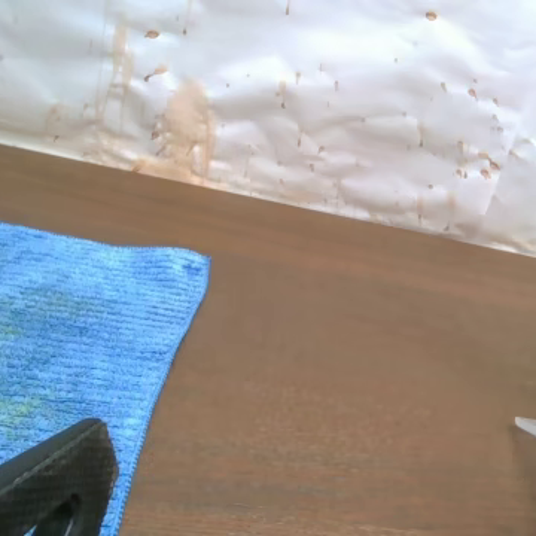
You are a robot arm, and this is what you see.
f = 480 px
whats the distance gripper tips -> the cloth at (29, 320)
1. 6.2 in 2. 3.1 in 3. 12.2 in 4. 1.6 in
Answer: 3
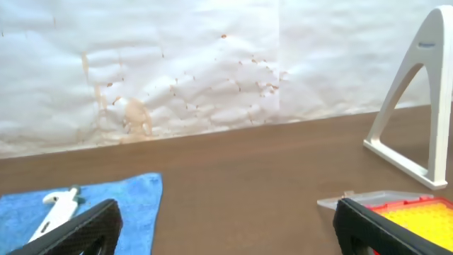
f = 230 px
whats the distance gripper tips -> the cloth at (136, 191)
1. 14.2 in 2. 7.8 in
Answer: 1
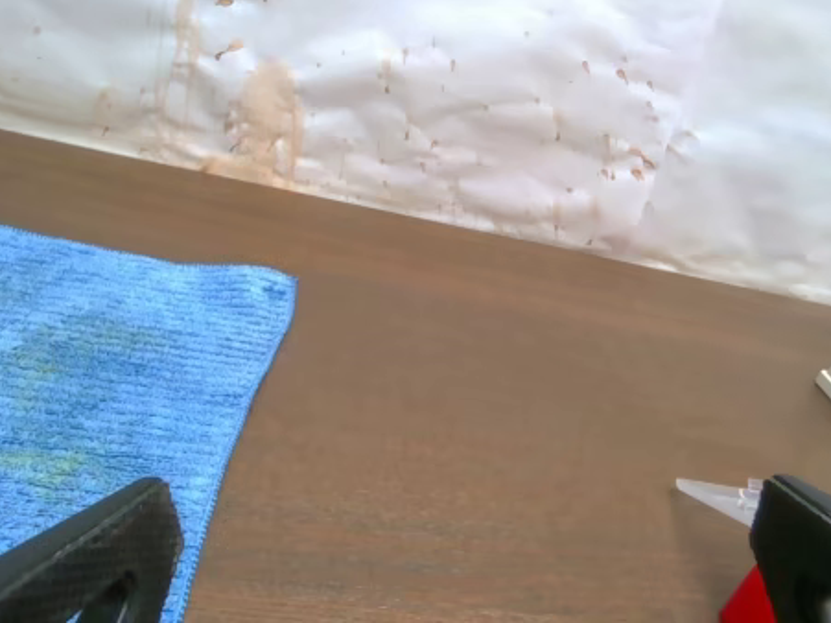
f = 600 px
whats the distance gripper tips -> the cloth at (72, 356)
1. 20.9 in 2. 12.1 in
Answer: 2
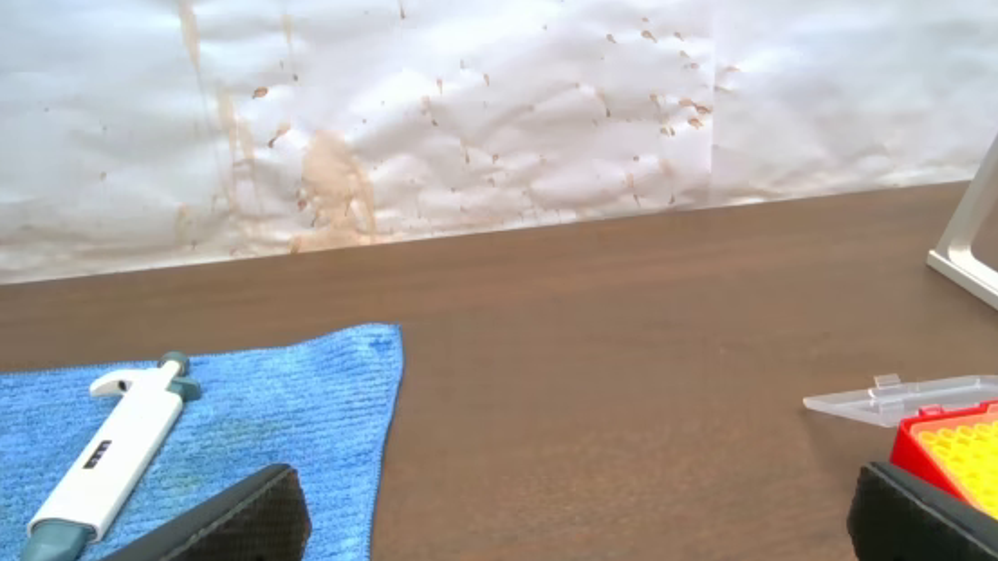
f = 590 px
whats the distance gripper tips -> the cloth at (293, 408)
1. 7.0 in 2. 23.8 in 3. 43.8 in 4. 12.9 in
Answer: 4
